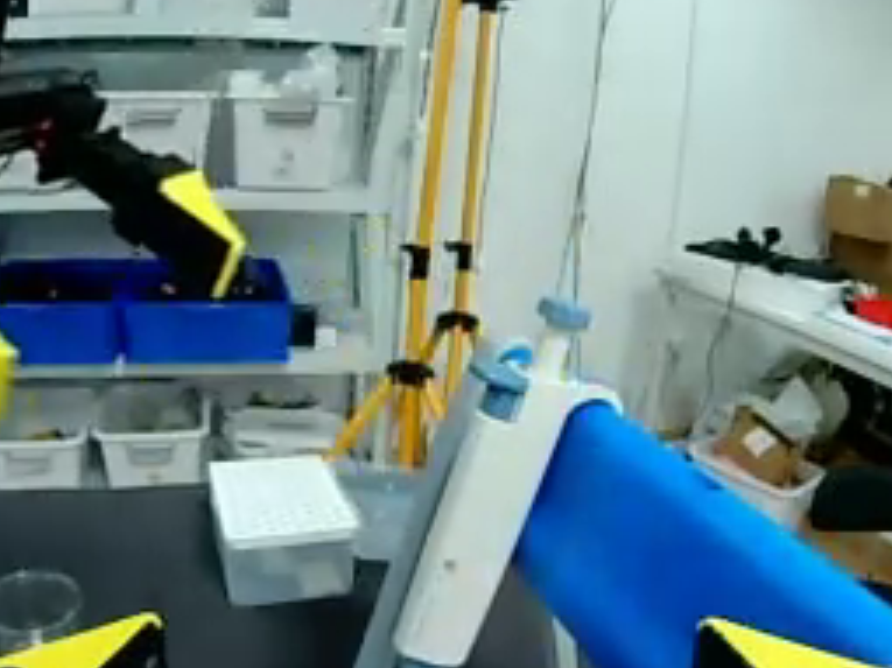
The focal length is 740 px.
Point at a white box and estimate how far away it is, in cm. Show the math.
Location: (278, 508)
Endpoints: (220, 535), (359, 520)
Size in pixels = √((359 - 220)² + (535 - 520)²) = 140 px
Physical size ≈ 10.7 cm
Depth = focal length × physical size / size in pixels = 740 × 10.7 / 140 = 56.6 cm
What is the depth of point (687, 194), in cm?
272.8
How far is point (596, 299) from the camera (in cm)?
272.1
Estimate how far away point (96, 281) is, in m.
2.01
